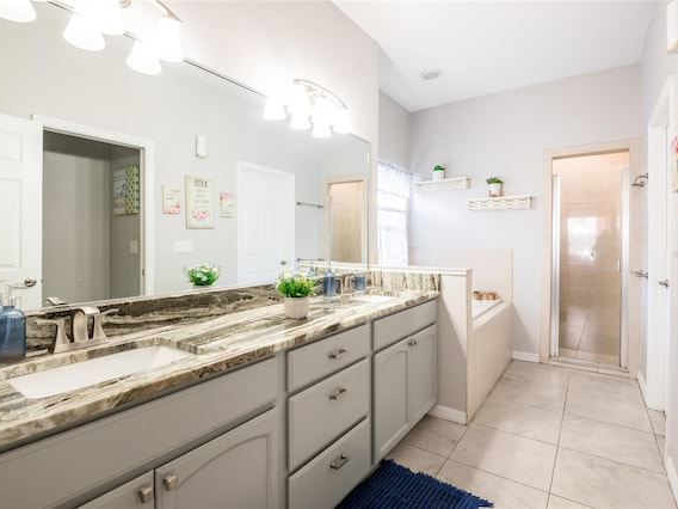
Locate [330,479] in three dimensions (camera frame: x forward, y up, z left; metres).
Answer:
(1.51, -0.91, 0.04)

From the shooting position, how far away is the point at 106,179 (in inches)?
52.3

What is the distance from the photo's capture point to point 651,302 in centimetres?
276

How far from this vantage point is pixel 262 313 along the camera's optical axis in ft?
5.75

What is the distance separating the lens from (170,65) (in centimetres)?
154

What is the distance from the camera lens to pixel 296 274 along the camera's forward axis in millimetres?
1827

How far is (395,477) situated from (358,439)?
39 centimetres

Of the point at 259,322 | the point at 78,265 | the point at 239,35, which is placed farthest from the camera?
the point at 239,35

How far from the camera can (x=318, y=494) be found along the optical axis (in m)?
1.44

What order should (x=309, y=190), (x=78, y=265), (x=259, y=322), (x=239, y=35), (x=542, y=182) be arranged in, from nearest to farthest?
(x=78, y=265) → (x=259, y=322) → (x=239, y=35) → (x=309, y=190) → (x=542, y=182)

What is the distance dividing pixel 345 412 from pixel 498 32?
3014 mm

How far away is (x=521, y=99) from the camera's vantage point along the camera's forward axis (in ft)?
12.9

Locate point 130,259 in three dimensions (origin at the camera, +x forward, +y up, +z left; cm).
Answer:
(141, -2, 79)

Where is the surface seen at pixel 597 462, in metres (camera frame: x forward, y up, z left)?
(2.05, -1.13, -1.40)

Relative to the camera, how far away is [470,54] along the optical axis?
3.26 m

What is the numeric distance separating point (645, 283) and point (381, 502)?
280 cm

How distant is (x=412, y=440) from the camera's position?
2.28m

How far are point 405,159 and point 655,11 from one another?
2.35 m

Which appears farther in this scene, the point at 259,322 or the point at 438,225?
the point at 438,225

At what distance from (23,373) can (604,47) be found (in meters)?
4.26

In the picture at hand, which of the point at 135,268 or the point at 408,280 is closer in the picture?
the point at 135,268

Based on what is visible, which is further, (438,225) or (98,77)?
(438,225)

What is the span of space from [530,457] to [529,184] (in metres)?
2.67
